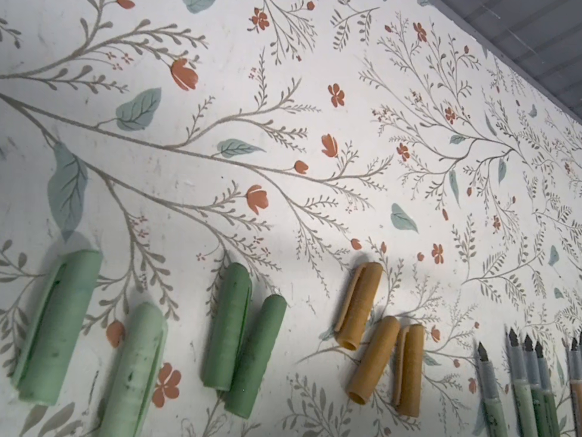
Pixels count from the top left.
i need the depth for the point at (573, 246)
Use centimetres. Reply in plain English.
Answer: The point at (573, 246) sits 49.5 centimetres from the camera.
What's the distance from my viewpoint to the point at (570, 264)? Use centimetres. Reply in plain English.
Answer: Looking through the camera, the point at (570, 264) is about 47.8 centimetres away.
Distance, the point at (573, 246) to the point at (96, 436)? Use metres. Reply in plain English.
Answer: The Euclidean distance from the point at (573, 246) to the point at (96, 436) measures 0.539 metres.
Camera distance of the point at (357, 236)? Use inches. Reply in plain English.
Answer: The point at (357, 236) appears at a camera distance of 10.8 inches.
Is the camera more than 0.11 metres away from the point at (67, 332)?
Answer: Yes.
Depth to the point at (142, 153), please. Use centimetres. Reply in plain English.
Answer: The point at (142, 153) is at a depth of 19.4 centimetres.
